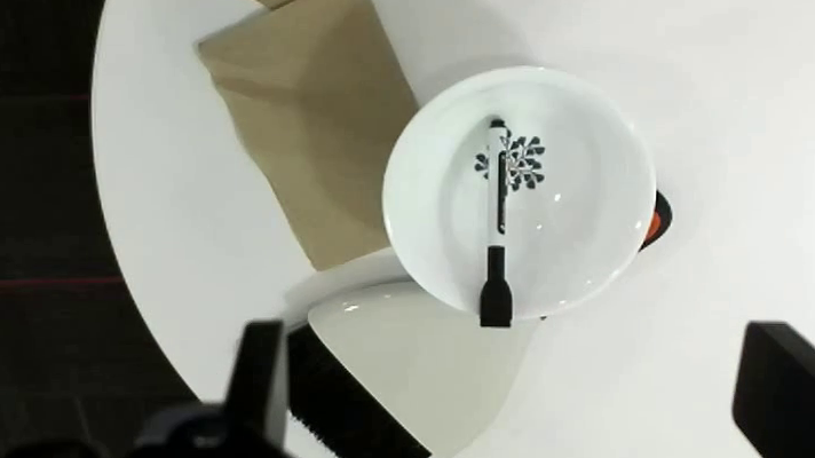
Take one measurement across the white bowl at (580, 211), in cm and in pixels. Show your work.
Real size ≈ 14.0 cm
Edge pixels: (420, 284), (613, 105)
Size in pixels = √((613 − 420)² + (284 − 105)²) = 263 px
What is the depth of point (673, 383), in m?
0.573
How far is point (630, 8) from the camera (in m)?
0.463
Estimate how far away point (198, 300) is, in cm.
57.1
